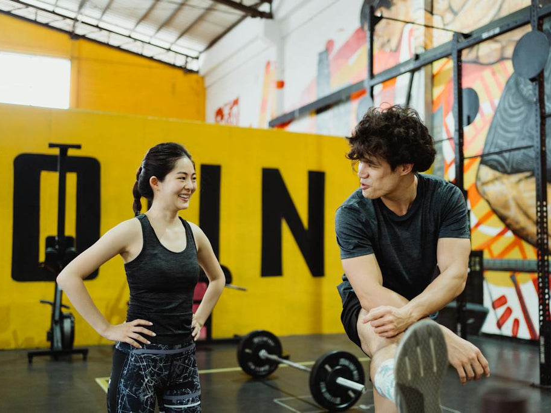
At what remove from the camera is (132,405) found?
1.63 meters

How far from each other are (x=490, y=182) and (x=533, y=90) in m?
2.27

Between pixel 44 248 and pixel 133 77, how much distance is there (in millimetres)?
9492

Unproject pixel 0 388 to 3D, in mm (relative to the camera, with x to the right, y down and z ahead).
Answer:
(-1702, 1126, 3616)

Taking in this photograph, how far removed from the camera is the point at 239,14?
11.6 metres

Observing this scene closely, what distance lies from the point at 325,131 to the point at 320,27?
1693 millimetres

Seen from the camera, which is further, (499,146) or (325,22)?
(325,22)

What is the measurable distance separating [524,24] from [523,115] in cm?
168

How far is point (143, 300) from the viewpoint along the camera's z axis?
66.8 inches

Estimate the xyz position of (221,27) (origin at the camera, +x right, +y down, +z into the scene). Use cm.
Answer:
(-117, -384, 1246)

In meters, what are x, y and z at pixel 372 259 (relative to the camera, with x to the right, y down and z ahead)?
(0.28, 0.15, 1.65)

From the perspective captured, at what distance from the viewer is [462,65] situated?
646 cm

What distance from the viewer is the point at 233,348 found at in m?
5.16

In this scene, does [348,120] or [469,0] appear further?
[348,120]

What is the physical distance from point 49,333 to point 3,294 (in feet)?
2.39

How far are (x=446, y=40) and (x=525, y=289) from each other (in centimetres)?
302

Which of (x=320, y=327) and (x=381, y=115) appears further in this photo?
(x=320, y=327)

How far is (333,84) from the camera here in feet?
29.5

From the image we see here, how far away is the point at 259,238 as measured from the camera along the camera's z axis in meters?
5.83

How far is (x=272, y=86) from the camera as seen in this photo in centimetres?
1077

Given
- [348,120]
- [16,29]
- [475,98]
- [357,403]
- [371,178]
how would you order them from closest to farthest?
[371,178] → [357,403] → [475,98] → [348,120] → [16,29]

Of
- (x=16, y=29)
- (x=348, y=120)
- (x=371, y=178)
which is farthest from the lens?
(x=16, y=29)

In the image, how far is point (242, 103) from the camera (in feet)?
39.9
